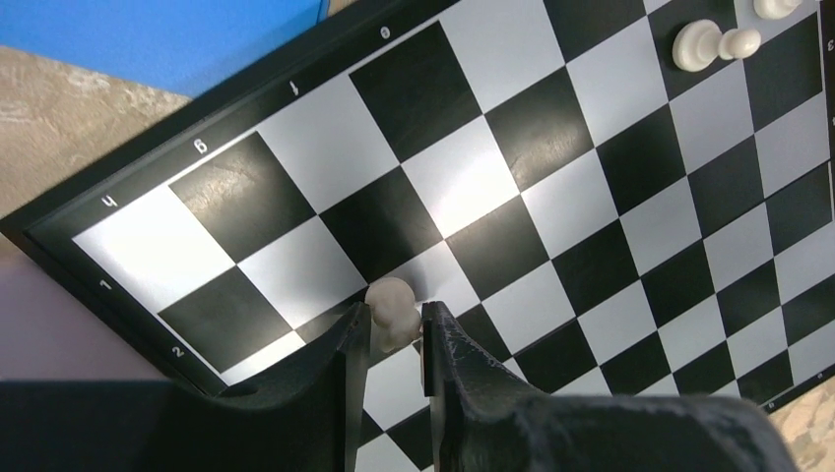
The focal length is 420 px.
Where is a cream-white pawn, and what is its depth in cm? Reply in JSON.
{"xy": [390, 295], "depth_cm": 14.7}
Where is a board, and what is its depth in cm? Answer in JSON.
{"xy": [482, 151], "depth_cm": 14.2}
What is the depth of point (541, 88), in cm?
13.8
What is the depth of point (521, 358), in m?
0.180
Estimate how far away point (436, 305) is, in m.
0.140
